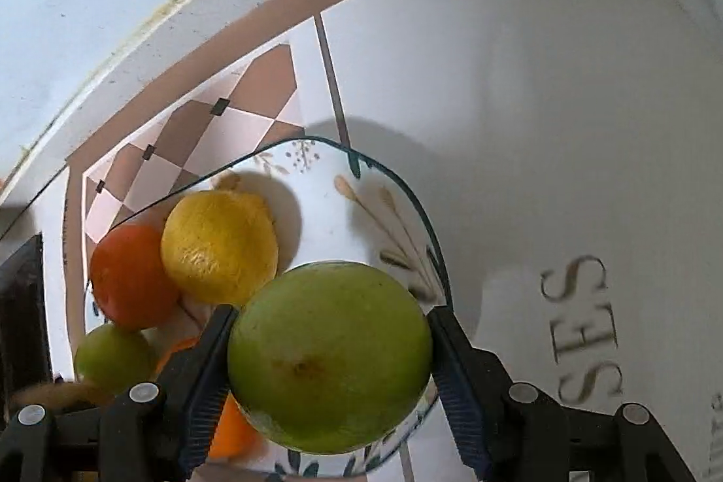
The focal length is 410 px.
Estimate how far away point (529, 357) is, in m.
0.144
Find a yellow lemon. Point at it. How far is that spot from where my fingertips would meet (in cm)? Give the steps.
Where the fingertips would meet: at (335, 321), depth ≈ 12.9 cm
Yellow lemon: at (220, 239), depth ≈ 16.6 cm
Forward = object depth - fingertip depth = 16.6 - 12.9 = 3.7 cm
Right of the fingertips ≈ -4.8 cm
Down from the fingertips ≈ -2.4 cm
Distance = sqrt(forward^2 + right^2 + down^2) = sqrt(3.7^2 + (-4.8)^2 + (-2.4)^2) = 6.5 cm
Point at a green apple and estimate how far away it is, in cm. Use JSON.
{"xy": [329, 358], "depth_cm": 8.2}
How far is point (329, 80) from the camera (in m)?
0.213
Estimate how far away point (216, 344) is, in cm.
9.4
